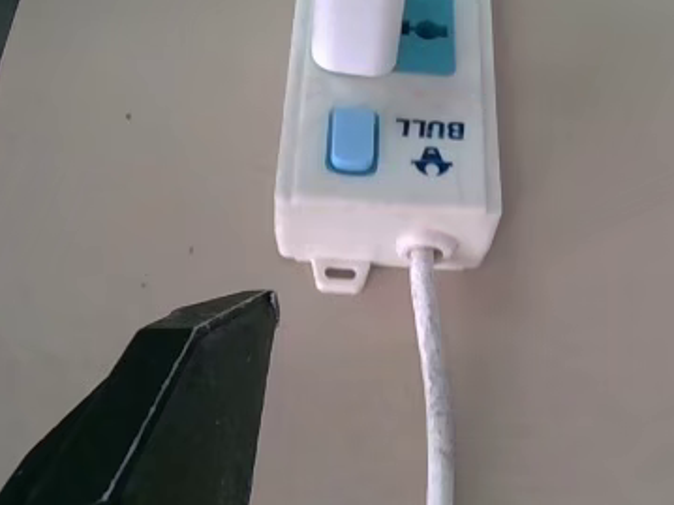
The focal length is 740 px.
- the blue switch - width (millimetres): 12
